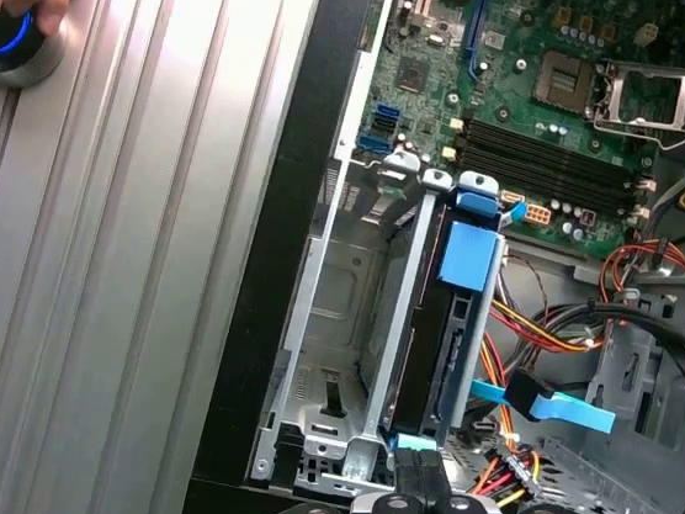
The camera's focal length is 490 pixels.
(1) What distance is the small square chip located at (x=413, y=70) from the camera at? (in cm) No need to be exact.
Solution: approximately 34 cm
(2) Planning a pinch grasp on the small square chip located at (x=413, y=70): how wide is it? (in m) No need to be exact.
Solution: approximately 0.02 m
